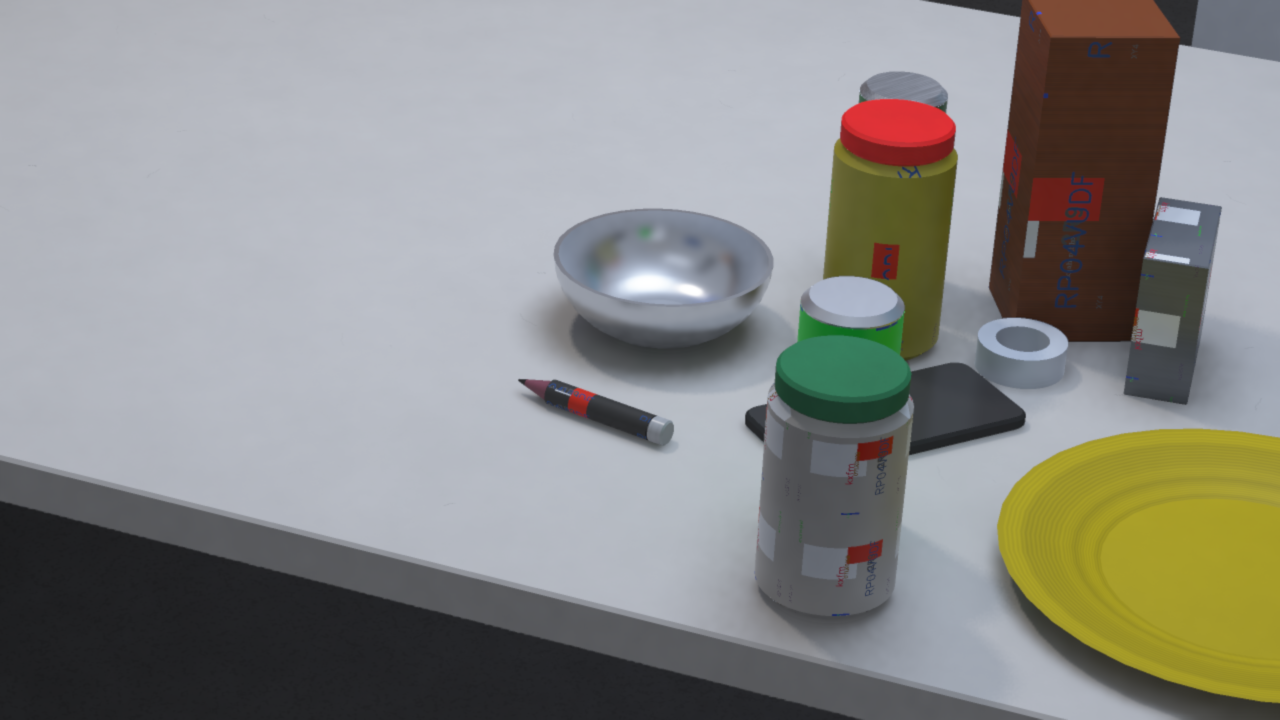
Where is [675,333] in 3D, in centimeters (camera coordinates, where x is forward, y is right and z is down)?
(155.6, 2.1, -1.5)

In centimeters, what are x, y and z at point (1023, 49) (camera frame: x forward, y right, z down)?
(158.8, 22.6, -18.3)

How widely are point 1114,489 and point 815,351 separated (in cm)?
22.6

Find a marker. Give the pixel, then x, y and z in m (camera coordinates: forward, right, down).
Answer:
(603, 410), at (1.503, -0.020, 0.028)

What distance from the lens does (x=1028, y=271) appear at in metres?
1.597

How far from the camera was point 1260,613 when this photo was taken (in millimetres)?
1365

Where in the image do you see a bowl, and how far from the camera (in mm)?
(662, 274), 1654 mm

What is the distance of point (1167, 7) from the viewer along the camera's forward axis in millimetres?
3857

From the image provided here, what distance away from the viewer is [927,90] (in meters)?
1.612

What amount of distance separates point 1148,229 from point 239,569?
1.143 metres

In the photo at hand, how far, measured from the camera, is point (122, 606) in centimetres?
241.6

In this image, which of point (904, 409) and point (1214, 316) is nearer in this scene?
point (904, 409)

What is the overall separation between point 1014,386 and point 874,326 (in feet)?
0.800

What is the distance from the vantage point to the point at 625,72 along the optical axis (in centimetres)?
196.4

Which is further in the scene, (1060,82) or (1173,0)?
(1173,0)

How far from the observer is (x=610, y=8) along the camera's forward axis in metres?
2.076

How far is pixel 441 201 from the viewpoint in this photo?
1.759 metres

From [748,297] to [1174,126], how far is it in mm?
495

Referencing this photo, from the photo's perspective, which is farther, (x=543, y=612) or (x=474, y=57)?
(x=474, y=57)
